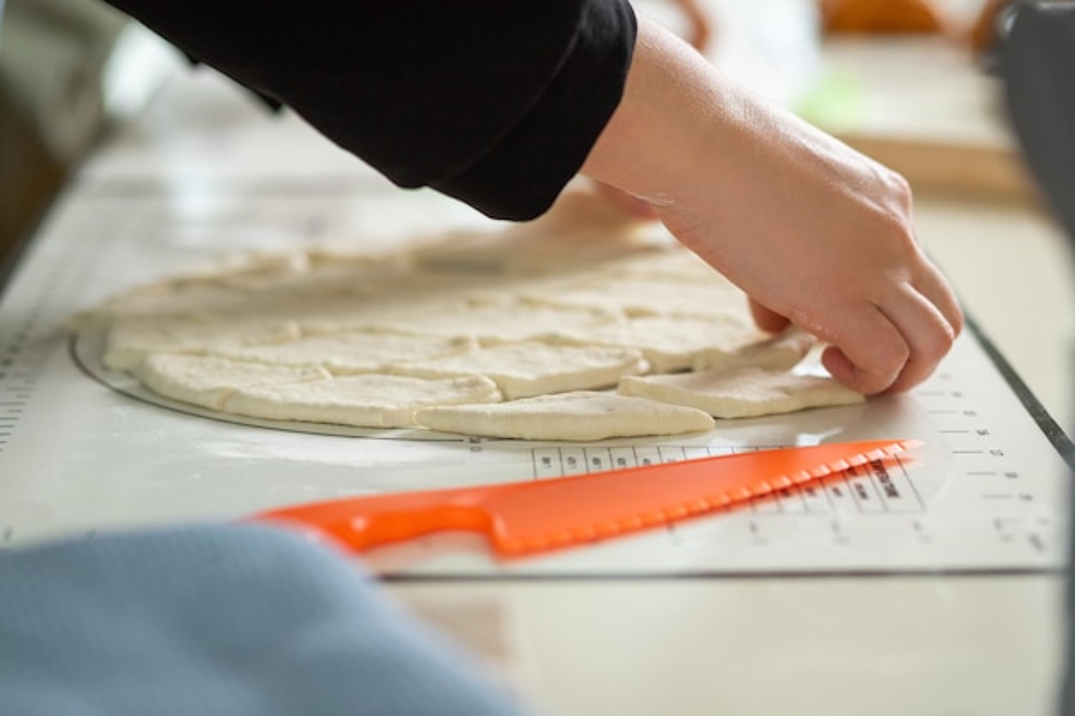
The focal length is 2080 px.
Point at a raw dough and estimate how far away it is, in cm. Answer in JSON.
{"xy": [462, 333], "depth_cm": 88.5}
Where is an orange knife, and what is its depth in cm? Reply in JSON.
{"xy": [579, 502], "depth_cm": 73.5}
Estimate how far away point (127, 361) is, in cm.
86.0
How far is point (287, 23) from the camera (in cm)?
73.5
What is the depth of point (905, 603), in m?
0.694
